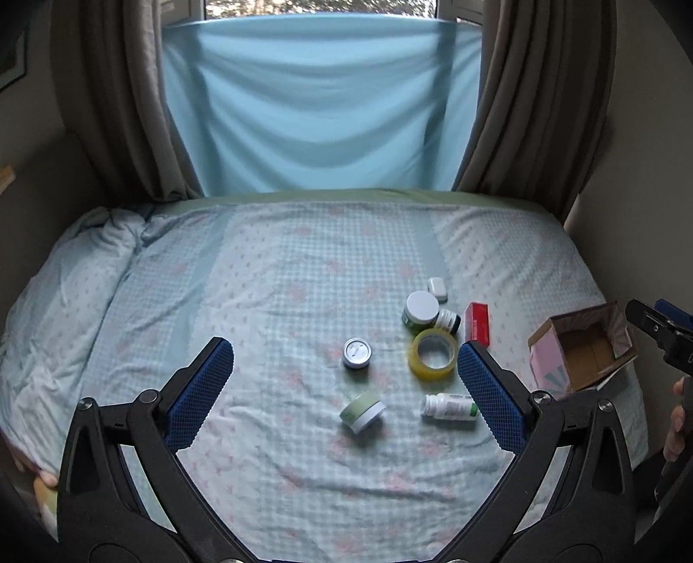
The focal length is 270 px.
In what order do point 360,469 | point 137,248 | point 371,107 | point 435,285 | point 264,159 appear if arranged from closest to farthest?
point 360,469, point 435,285, point 137,248, point 371,107, point 264,159

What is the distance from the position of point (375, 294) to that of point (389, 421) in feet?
0.924

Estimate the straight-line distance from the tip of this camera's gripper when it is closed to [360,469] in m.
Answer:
0.375

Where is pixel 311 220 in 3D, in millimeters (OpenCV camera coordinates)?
(-103, -132, 758)

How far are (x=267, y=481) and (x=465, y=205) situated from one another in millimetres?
914

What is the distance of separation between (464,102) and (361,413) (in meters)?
1.085

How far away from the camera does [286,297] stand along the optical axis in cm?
58.7

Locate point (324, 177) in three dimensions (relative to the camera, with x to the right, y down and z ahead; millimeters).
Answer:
(-97, -371, 1080)

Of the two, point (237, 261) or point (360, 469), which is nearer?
point (360, 469)

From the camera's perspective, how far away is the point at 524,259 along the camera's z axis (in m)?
0.671

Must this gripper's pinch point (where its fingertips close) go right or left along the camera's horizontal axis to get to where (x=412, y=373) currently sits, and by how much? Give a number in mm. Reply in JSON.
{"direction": "right", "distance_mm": 127}

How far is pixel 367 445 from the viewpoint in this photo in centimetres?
38.1

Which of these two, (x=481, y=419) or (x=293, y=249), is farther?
(x=293, y=249)

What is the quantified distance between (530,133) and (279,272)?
984 millimetres

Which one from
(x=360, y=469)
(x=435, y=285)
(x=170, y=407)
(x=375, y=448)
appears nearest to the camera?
(x=170, y=407)

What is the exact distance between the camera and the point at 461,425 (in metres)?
0.397

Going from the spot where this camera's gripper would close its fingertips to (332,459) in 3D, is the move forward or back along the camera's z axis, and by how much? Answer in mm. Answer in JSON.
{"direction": "forward", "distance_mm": 232}

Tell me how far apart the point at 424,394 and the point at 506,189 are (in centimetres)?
88.1

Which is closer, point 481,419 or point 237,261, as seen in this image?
point 481,419

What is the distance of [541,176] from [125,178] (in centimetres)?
172.6

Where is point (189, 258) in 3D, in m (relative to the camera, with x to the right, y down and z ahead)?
(-0.443, -0.021, 0.659)

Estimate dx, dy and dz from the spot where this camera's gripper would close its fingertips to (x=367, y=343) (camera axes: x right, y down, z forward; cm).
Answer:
(3.7, 10.9, 35.1)

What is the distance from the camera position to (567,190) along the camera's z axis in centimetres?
81.0

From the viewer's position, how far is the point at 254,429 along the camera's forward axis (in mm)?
390

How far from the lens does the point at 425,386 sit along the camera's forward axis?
456 mm

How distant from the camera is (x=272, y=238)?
2.322 ft

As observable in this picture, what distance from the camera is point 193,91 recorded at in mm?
737
